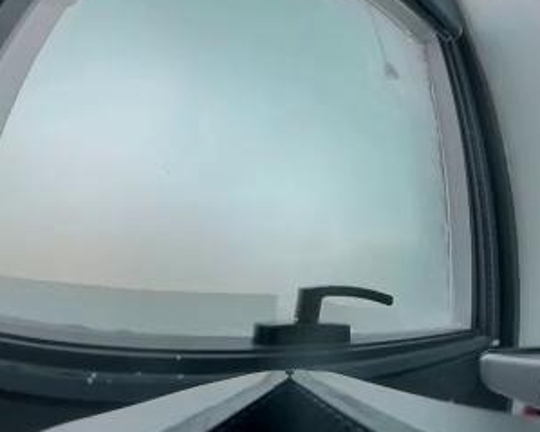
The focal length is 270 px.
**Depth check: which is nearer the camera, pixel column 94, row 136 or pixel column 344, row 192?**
pixel column 94, row 136

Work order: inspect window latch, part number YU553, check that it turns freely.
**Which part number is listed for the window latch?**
The part number listed for the window latch is YU553.

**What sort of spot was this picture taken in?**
It was taken right up against a dark-framed window with pale walls beside it.

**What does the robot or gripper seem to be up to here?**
It seems to be at a window, perhaps about to open or close it.

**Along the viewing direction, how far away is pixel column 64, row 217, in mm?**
222 mm

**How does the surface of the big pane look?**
It looks cloudy and frosted, with a pale blue-green tint.

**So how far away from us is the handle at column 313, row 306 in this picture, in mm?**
280 mm

